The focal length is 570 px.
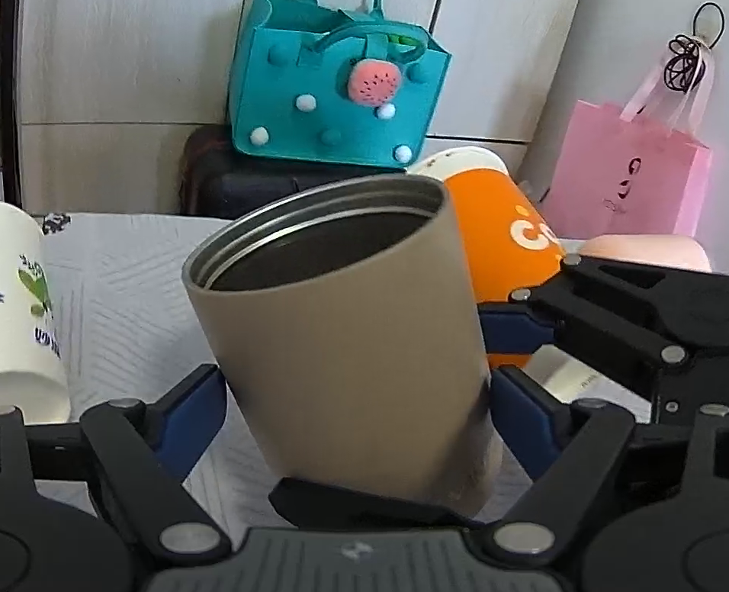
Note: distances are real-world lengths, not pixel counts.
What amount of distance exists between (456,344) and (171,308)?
174mm

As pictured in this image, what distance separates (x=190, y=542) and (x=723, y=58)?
40.39 inches

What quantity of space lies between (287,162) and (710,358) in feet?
2.383

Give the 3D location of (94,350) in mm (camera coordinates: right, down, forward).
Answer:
(-116, 26, 226)

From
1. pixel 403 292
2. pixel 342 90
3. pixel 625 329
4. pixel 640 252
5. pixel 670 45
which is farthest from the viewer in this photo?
pixel 670 45

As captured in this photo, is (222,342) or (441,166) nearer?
(222,342)

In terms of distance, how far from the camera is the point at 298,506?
0.128 meters

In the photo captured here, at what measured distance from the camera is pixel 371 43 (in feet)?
2.315

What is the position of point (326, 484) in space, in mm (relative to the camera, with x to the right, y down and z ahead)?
(-9, 44, 128)

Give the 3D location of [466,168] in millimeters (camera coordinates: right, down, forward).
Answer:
(55, -68, 298)

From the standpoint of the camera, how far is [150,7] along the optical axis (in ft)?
2.389

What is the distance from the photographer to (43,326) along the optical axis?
17.4 centimetres

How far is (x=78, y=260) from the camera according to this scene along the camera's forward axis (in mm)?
267

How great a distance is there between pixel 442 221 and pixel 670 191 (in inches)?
33.18

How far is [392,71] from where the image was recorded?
0.717 m

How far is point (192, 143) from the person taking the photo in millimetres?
838

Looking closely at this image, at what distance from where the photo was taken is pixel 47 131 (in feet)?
2.545

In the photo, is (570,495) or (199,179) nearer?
(570,495)

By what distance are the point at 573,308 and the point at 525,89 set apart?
1077mm

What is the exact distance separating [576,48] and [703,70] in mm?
371

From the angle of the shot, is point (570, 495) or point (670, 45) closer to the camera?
point (570, 495)

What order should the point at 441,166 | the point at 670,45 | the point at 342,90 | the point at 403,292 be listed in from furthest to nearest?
the point at 670,45 > the point at 342,90 > the point at 441,166 > the point at 403,292

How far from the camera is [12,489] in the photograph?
62 millimetres
